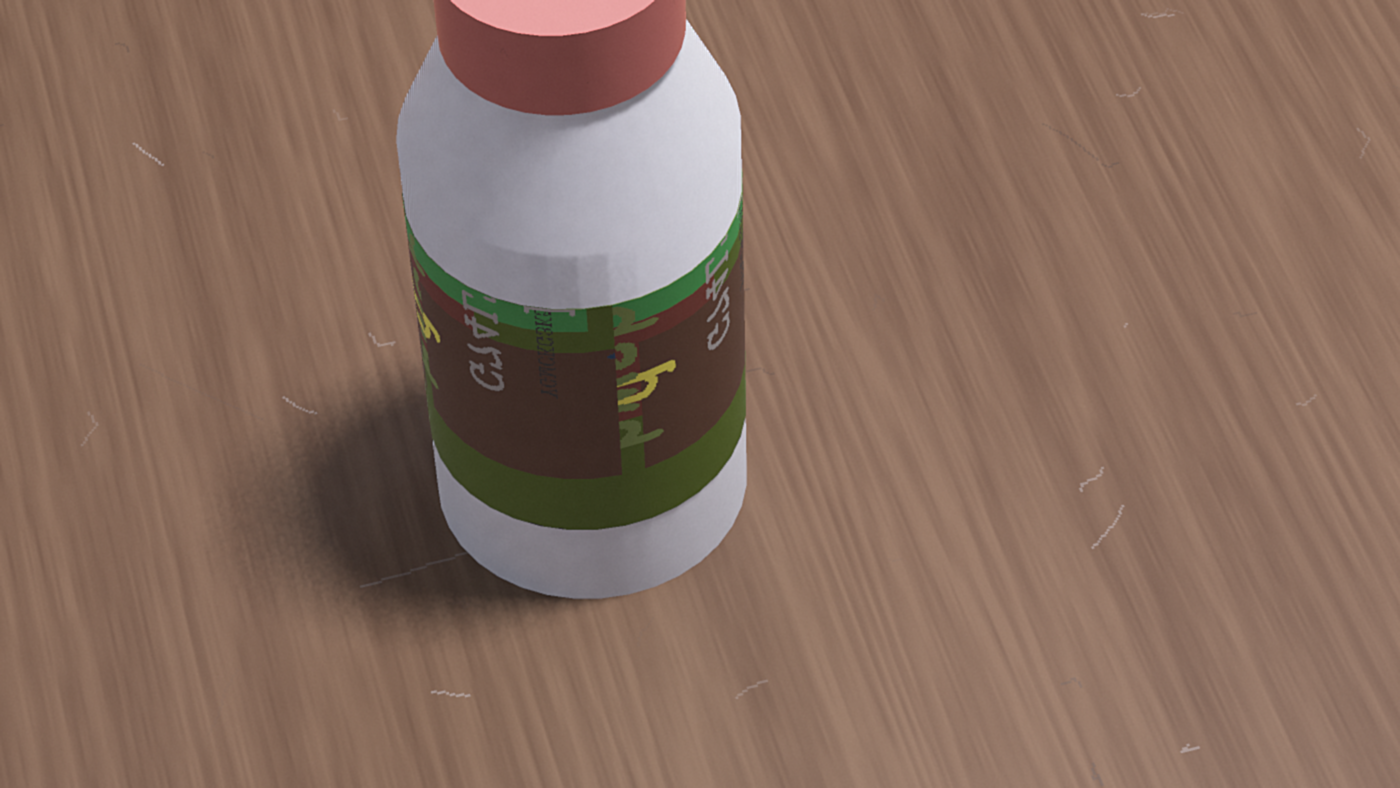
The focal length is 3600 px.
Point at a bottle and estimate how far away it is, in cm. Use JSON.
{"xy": [578, 288], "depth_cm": 43.7}
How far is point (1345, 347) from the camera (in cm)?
51.1
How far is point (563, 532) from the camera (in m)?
0.47
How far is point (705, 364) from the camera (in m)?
0.46
